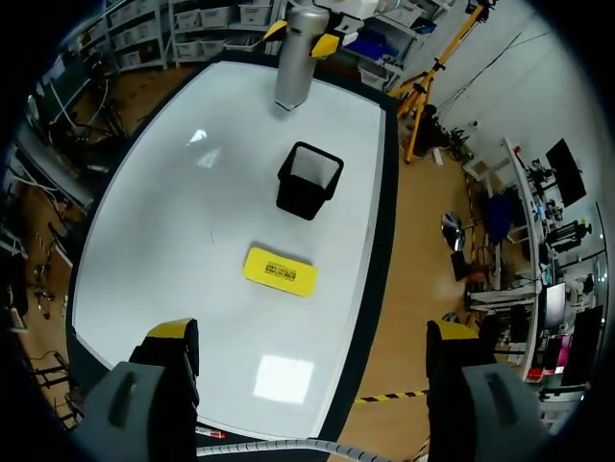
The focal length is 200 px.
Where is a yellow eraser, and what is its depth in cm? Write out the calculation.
Location: (286, 274)
Edge pixels: (246, 261), (315, 284)
Size in pixels = √((315 − 246)² + (284 − 261)²) = 73 px
Actual size ≈ 10.8 cm
Depth = focal length × actual size / size in pixels = 200 × 10.8 / 73 = 29.6 cm
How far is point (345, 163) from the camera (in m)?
0.412
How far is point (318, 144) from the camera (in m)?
0.408
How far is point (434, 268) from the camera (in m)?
1.358
